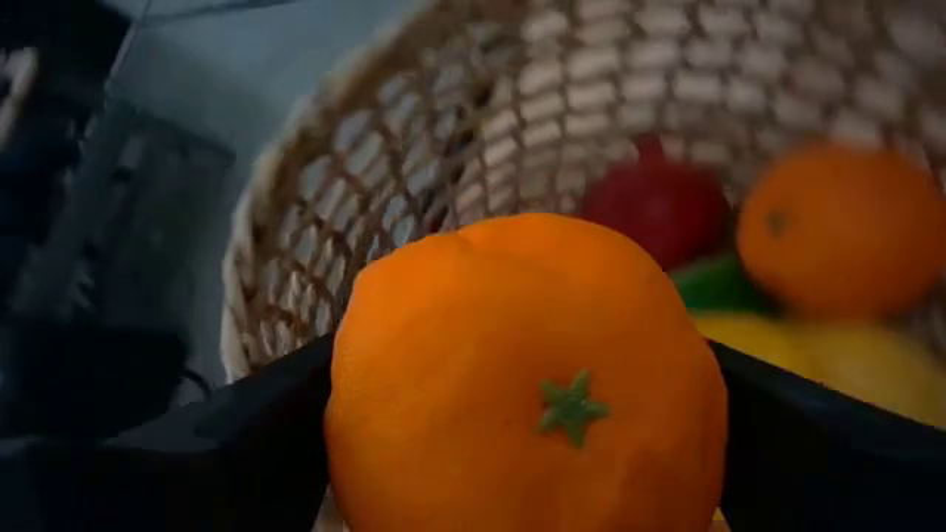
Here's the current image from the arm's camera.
Give the red apple's location relative to the fingertip point as (x, y, z) in cm; axes follow the camera with x right, y down, z forward.
Answer: [8.5, -5.1, 13.8]
pos of the yellow lemon relative to cam, x right, y down, z forward, in cm
Answer: [14.5, 3.5, 19.5]
